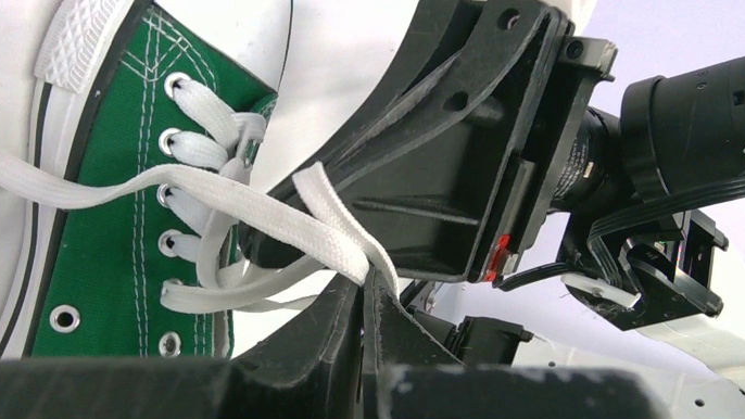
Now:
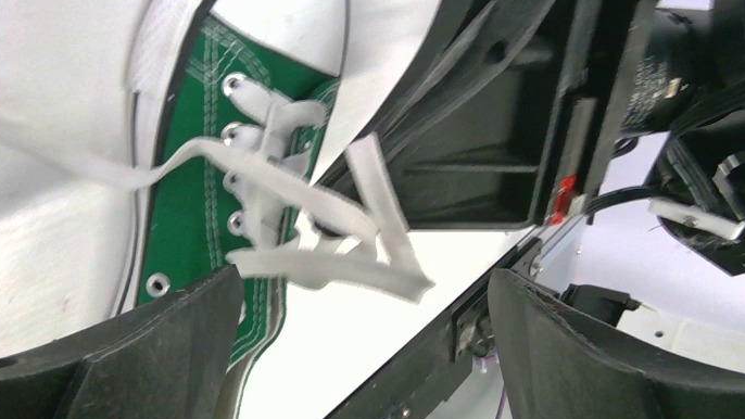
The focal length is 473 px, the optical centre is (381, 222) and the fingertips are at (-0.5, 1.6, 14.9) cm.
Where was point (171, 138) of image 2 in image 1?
[93, 141]
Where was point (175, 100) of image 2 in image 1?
[103, 96]
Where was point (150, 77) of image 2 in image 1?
[72, 66]
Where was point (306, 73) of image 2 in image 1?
[250, 83]
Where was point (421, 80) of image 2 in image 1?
[379, 117]
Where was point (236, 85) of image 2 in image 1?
[179, 85]
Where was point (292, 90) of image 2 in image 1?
[236, 100]
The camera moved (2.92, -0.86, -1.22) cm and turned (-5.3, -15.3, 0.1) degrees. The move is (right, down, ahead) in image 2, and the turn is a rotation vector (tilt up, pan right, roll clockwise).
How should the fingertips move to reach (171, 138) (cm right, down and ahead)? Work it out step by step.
In image 1: (93, 141)
Lens distortion: small
Without the rotation = (93, 141) rotated by (5.3, 15.3, -0.1) degrees = (241, 107)
Parallax in x = 241 - 171 = 70 px
Pixels from centre = 241 - 381 = -140 px
Depth = (focal length * move right - pixels from centre * move ahead) / parallax = (473 * 2.92 - (-140) * (-1.22)) / 70 = (1381.16 - 170.8) / 70 = 1210.36 / 70 = 17.3 cm
Right of the camera = (x - centre x) * depth / focal length = (171 - 381) * 17.3 / 473 = -7.7 cm
Down from the camera = (y - centre y) * depth / focal length = (138 - 222) * 17.3 / 473 = -3.1 cm
Offset = (right, down, depth) - fingertips = (-7.7, -3.1, 17.3) - (-0.5, 1.6, 14.9) = (-7.2, -4.7, 2.4) cm
Would the fingertips close on that exact spot? no
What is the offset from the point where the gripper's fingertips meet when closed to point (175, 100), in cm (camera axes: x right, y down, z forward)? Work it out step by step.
In image 1: (103, 96)
Lens distortion: small
Without the rotation = (103, 96) rotated by (5.3, 15.3, -0.1) degrees = (248, 65)
Parallax in x = 248 - 175 = 73 px
Pixels from centre = 248 - 381 = -133 px
Depth = (focal length * move right - pixels from centre * move ahead) / parallax = (473 * 2.92 - (-133) * (-1.22)) / 73 = (1381.16 - 162.26) / 73 = 1218.9 / 73 = 16.7 cm
Right of the camera = (x - centre x) * depth / focal length = (175 - 381) * 16.7 / 473 = -7.3 cm
Down from the camera = (y - centre y) * depth / focal length = (100 - 222) * 16.7 / 473 = -4.3 cm
Offset = (right, down, depth) - fingertips = (-7.3, -4.3, 16.7) - (-0.5, 1.6, 14.9) = (-6.8, -5.9, 1.8) cm
Would the fingertips close on that exact spot? no
